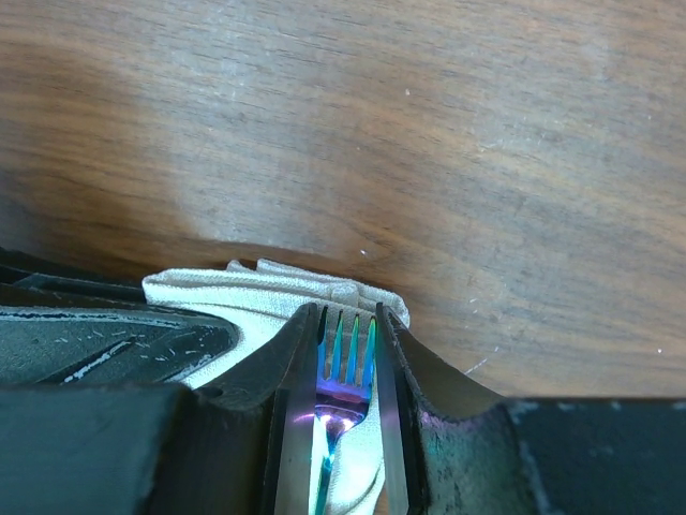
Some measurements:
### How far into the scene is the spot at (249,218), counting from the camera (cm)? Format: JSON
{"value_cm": 16.0}

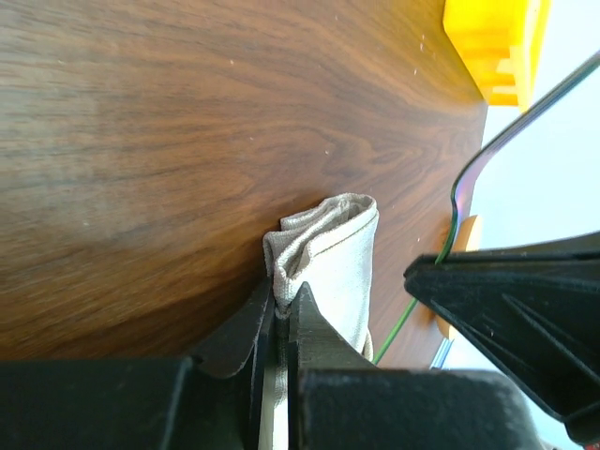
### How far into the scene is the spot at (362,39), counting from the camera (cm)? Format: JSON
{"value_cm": 18.4}

